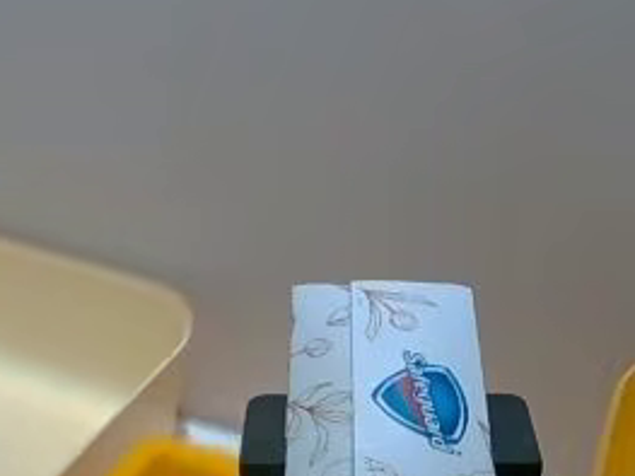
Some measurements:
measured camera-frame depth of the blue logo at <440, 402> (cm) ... 15.8
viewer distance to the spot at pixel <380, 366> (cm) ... 16.2
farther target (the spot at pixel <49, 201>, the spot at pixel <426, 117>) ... spot at pixel <49, 201>
